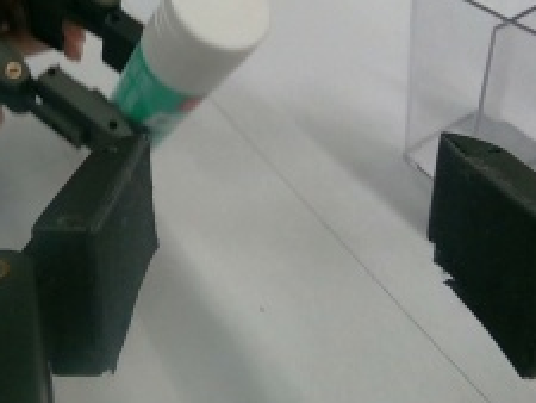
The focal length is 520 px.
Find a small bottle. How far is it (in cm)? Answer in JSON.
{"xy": [201, 53], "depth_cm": 13.3}
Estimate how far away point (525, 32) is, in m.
0.158
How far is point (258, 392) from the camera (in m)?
0.194
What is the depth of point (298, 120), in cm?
29.8
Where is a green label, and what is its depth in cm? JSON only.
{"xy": [151, 103], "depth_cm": 15.5}
